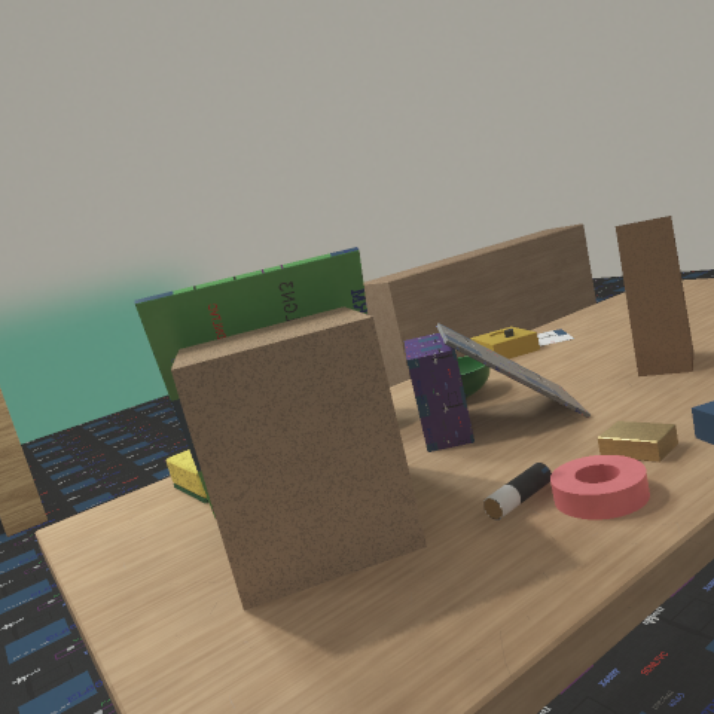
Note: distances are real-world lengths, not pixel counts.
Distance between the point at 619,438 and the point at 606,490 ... 0.10 metres
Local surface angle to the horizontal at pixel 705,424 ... 90°
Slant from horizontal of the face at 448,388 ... 90°
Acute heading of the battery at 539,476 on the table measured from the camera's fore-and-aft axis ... 53°
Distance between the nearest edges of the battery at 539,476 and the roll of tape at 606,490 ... 0.01 metres
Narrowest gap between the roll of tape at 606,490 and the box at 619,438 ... 0.03 metres
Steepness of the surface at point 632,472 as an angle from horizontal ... 0°
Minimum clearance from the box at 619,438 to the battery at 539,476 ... 0.06 metres
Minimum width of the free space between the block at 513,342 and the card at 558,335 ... 0.01 metres
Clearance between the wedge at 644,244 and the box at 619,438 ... 0.18 metres
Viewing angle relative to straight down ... 79°
